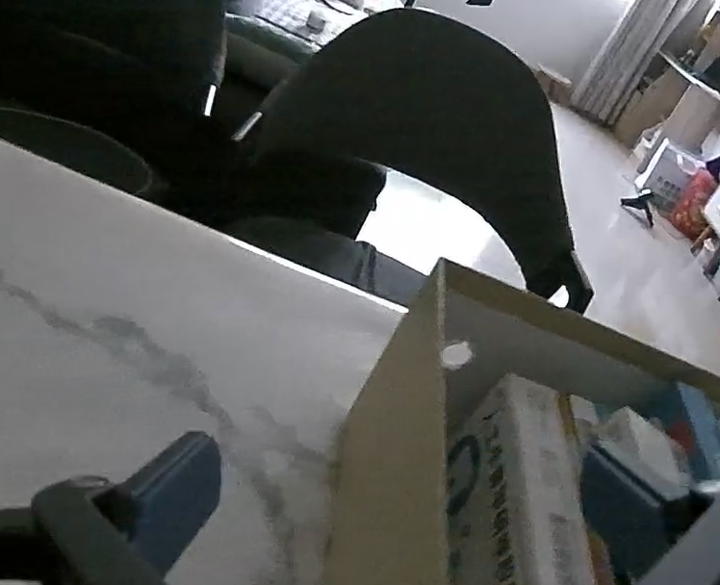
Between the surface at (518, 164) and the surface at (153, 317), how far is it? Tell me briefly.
About 78.1 cm apart.
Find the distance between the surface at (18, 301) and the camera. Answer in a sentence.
It's roughly 34.9 cm from the lens.
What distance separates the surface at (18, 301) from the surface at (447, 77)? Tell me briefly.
79.7 cm
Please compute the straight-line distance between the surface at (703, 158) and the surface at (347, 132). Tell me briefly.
Roughly 350.8 cm.
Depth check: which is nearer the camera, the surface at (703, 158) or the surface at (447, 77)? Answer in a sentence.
It's the surface at (447, 77).
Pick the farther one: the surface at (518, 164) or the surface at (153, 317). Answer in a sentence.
The surface at (518, 164) is farther.
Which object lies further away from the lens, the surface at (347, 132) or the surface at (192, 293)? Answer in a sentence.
That's the surface at (347, 132).
